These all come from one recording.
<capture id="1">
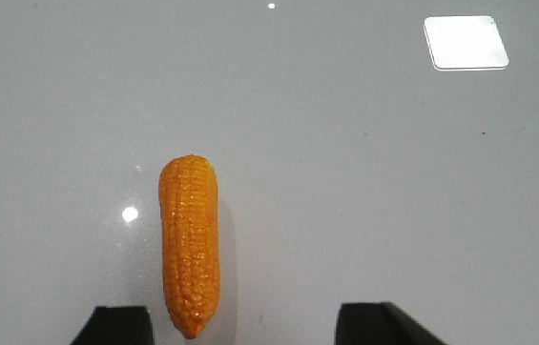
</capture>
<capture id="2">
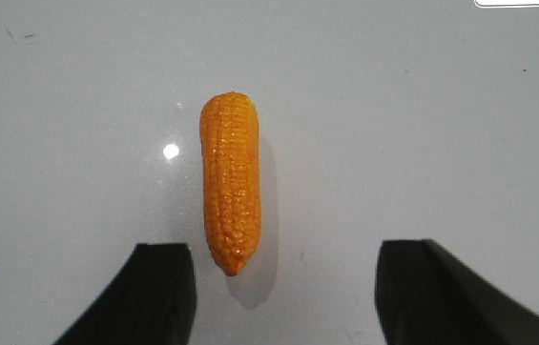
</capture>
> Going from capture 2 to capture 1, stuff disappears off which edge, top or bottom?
bottom
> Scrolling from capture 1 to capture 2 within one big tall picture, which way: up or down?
down
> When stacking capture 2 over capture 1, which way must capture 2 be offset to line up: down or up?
down
